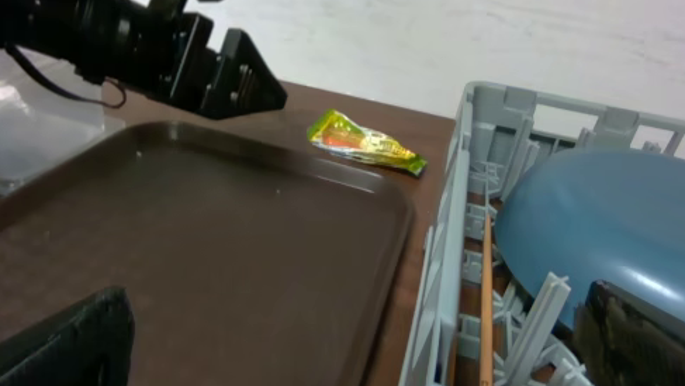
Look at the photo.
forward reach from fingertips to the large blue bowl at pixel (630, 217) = 0.154 m
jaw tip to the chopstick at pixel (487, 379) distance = 0.190 m
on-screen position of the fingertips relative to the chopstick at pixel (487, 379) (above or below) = above
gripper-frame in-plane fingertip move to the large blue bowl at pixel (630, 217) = 0.163 m right, 0.070 m down
